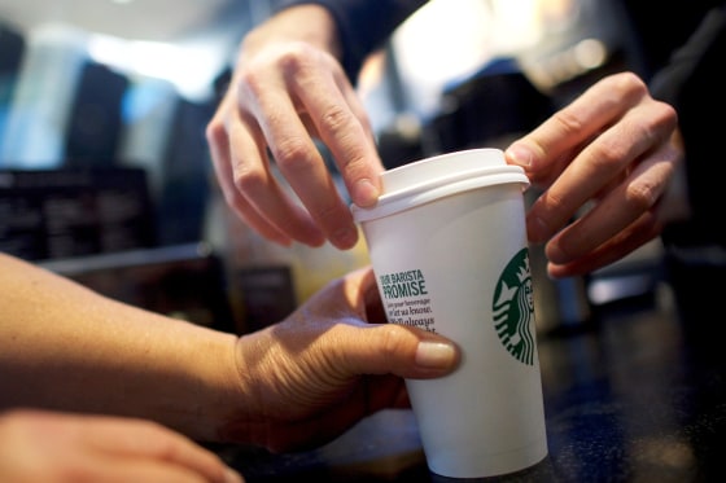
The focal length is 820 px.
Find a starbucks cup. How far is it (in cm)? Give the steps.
Location: (463, 302)
Opposite edges: (437, 157), (494, 473)
Apparent size = √((494 - 437)² + (473 - 157)²) = 321 px
Real size ≈ 16.4 cm
Depth = focal length × real size / apparent size = 820 × 16.4 / 321 = 41.9 cm
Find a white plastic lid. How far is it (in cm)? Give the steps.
Location: (440, 180)
Opposite edges: (351, 205), (519, 166)
Apparent size = √((519 - 351)² + (205 - 166)²) = 172 px
Real size ≈ 8.8 cm
Depth = focal length × real size / apparent size = 820 × 8.8 / 172 = 42.0 cm
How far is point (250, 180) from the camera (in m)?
0.50
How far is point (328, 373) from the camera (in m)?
0.46
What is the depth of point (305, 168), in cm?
45.9
